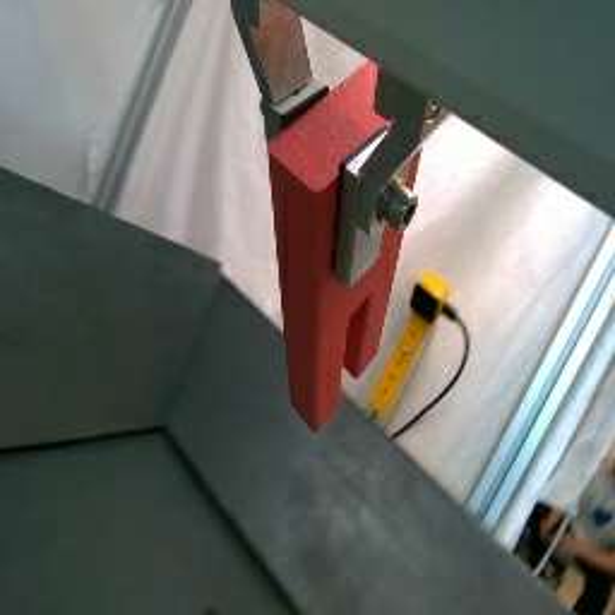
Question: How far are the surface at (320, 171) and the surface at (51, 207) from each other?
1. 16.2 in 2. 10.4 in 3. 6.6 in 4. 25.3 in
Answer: 1. 16.2 in

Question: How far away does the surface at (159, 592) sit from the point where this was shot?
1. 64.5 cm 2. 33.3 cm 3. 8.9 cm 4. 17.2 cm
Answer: 2. 33.3 cm

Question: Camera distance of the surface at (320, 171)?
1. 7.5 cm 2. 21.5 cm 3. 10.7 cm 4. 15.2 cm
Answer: 3. 10.7 cm

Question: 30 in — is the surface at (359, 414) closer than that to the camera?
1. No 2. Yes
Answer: 2. Yes

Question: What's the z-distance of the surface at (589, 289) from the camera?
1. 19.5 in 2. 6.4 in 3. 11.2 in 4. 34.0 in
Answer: 1. 19.5 in

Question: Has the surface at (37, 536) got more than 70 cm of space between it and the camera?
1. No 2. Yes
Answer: 1. No

